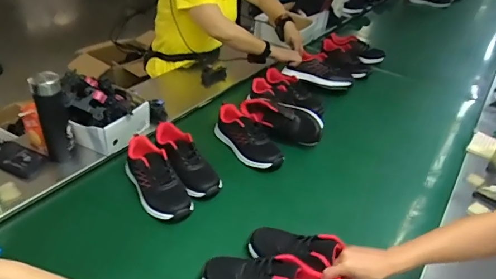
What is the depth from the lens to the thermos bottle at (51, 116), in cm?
94.0
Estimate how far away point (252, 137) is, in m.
1.062
